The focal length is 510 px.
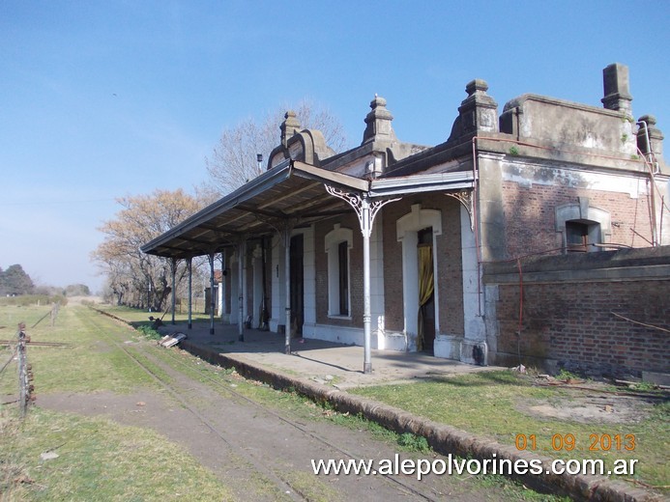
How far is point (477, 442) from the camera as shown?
493 centimetres

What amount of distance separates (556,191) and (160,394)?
28.9 feet

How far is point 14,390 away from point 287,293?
6.13 m

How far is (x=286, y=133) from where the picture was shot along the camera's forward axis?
1950 cm

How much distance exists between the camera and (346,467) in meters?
5.05

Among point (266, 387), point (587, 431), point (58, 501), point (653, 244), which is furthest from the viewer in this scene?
point (653, 244)

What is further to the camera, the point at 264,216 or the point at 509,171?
the point at 264,216

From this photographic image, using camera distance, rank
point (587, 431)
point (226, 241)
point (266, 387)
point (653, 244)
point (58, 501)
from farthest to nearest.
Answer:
point (226, 241) > point (653, 244) > point (266, 387) > point (587, 431) > point (58, 501)

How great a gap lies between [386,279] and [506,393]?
19.2 ft

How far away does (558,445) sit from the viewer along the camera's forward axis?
4.78 m

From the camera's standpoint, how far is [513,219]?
33.6 ft

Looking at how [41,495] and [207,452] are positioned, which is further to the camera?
[207,452]

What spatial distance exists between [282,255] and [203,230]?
353 cm

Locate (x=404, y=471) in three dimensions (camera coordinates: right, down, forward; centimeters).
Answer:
(67, 213, 491)

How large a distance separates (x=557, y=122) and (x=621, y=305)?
4959 millimetres

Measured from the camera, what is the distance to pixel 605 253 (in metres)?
7.66

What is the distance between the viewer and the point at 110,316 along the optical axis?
37.5m

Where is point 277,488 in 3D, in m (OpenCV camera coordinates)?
(-0.51, 2.11, 4.53)

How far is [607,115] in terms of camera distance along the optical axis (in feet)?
38.0

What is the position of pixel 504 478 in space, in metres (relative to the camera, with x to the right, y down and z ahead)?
(1.51, 2.03, 4.54)

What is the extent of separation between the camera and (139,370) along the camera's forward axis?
11547mm

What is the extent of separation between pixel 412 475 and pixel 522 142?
24.9ft
